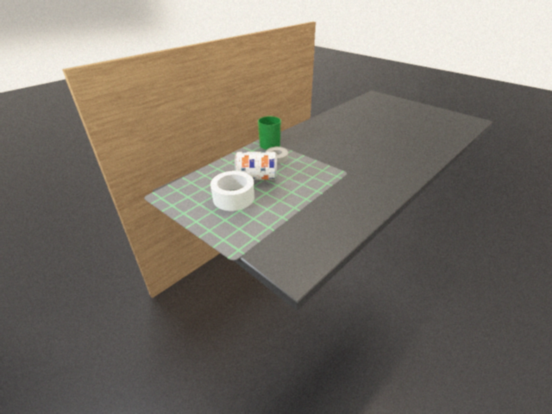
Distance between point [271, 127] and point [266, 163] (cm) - 18.8cm
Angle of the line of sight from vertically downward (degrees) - 52 deg
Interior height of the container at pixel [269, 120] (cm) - 8.2cm
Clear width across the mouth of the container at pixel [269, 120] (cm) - 6.7cm
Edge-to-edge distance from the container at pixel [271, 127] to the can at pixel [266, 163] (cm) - 12.3cm
